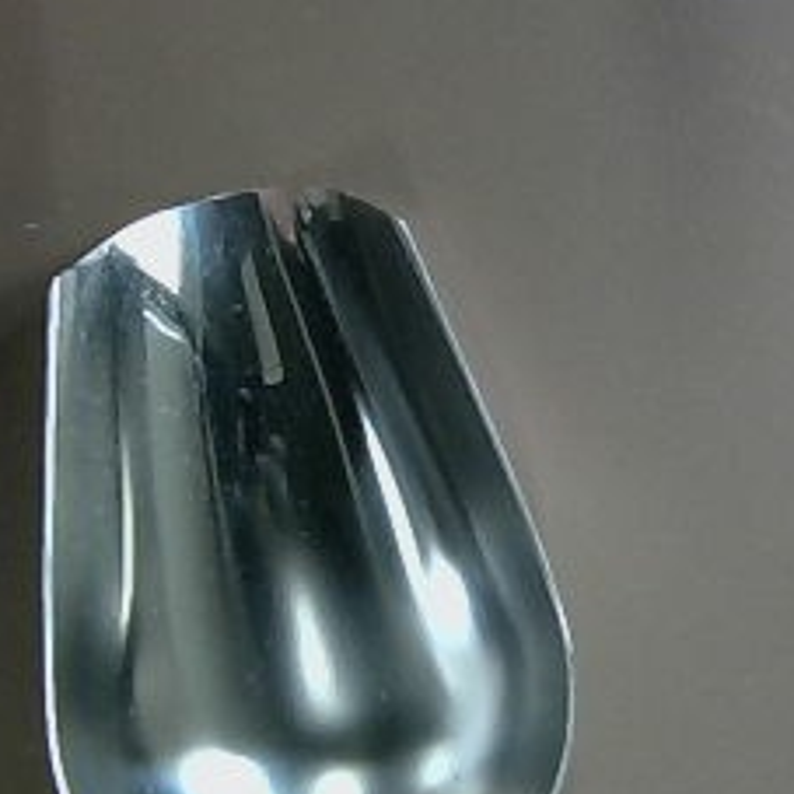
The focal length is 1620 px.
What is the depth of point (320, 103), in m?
0.33
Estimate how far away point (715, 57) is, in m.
0.34
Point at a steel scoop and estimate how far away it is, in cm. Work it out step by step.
Position in the image: (302, 624)
Edges: (50, 710), (568, 710)
Span in pixels = 568 - 50 = 518 px
Physical span ≈ 9.8 cm
Depth = focal length * physical span / span in pixels = 1620 * 9.8 / 518 = 30.6 cm
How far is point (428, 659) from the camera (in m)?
0.32
